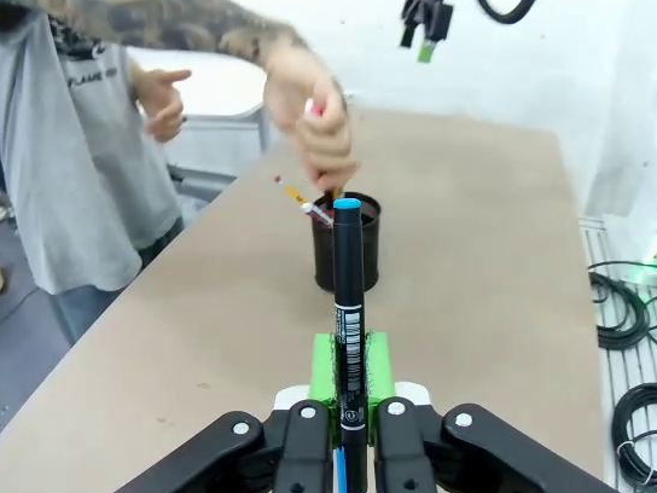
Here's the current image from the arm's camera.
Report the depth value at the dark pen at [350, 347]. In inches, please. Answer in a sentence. The picture puts the dark pen at [350, 347] at a depth of 4.8 inches.
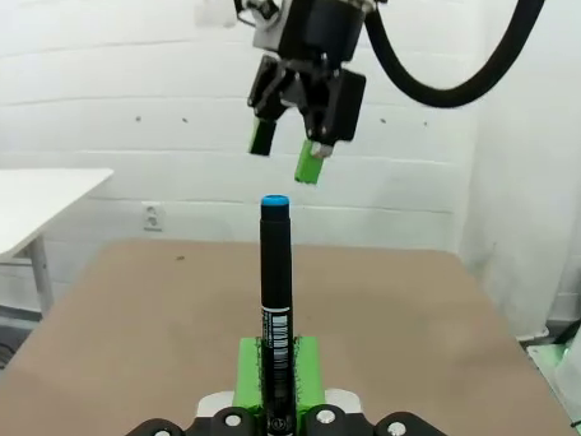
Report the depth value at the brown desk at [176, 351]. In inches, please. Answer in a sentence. The picture puts the brown desk at [176, 351] at a depth of 18.6 inches.
